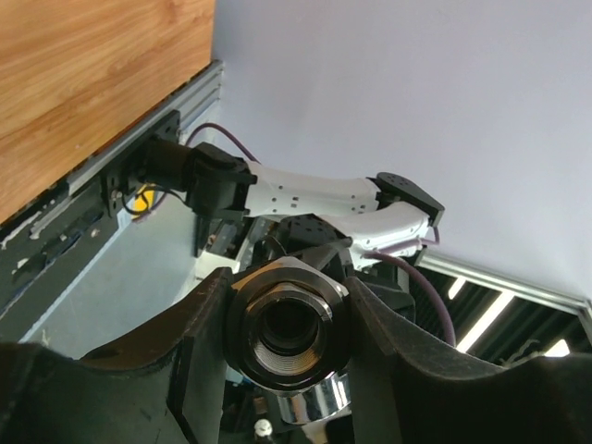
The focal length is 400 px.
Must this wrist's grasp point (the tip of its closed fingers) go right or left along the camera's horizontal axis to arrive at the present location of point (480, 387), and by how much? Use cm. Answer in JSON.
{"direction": "right", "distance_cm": 2.3}

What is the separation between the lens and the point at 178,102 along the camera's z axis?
0.603 m

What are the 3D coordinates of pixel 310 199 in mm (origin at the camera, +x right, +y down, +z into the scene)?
(19, -30, 536)

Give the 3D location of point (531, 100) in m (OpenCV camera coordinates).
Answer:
(0.405, -0.209, 0.689)

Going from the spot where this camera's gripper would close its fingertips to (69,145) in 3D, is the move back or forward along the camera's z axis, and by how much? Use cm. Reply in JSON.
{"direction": "forward", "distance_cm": 22.8}

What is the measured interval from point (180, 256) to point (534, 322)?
2900mm

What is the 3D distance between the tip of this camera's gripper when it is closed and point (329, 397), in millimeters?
135

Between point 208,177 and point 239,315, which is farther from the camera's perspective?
point 208,177

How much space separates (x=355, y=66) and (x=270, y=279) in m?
0.674

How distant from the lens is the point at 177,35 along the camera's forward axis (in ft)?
1.740

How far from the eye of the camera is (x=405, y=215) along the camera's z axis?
1.693 feet

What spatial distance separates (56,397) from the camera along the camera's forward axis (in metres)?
0.039

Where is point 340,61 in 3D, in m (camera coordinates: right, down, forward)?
(0.080, -0.287, 0.716)

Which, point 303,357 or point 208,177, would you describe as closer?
point 303,357

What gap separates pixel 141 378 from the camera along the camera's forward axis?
0.171 ft

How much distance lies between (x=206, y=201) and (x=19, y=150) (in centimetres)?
22.3

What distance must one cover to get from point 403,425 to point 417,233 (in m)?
0.480

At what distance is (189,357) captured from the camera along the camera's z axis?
0.075m

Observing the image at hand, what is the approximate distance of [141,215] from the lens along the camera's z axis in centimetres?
59.3

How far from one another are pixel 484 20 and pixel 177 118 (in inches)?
19.97

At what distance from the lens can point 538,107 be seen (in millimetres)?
694

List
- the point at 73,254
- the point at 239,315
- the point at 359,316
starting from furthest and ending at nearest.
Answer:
the point at 73,254
the point at 239,315
the point at 359,316

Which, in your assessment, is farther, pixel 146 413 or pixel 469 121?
pixel 469 121

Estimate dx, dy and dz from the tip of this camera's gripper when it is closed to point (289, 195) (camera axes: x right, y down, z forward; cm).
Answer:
(-0.7, -5.5, 37.8)

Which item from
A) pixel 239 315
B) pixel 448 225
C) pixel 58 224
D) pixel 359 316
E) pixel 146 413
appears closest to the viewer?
pixel 146 413

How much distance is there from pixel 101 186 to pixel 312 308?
0.413 metres

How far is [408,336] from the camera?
0.083 meters
